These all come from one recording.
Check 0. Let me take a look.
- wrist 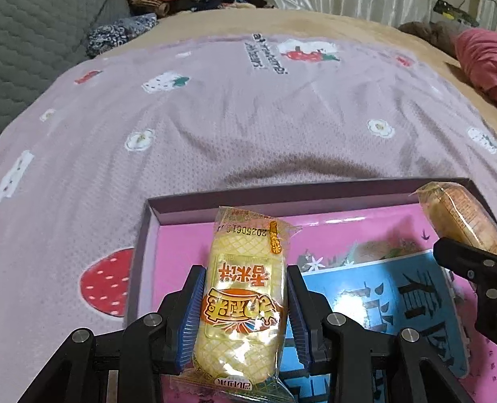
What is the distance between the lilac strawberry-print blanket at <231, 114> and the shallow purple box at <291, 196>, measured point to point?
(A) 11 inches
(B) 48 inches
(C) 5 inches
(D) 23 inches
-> C
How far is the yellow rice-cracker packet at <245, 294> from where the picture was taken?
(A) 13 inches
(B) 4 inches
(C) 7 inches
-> B
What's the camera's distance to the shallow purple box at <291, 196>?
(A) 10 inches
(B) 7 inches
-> B
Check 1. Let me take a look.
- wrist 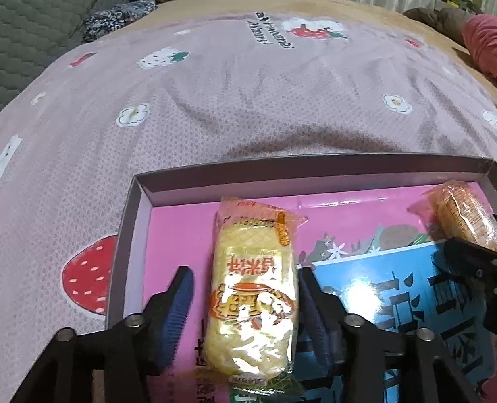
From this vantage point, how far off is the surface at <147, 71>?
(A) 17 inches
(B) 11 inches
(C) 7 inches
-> B
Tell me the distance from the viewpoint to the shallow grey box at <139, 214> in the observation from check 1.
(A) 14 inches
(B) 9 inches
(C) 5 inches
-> C
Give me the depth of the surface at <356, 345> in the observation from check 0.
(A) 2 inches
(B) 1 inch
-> A
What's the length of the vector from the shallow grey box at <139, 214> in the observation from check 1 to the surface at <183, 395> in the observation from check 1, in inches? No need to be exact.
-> 4 inches
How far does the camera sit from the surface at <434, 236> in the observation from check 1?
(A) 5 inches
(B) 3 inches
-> A
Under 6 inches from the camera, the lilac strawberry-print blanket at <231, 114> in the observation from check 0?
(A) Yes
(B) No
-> B
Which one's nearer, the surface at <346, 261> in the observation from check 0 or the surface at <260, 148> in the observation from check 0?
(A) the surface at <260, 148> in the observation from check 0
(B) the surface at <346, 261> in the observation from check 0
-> B
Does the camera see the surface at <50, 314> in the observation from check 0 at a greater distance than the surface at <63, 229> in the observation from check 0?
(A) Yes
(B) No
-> B
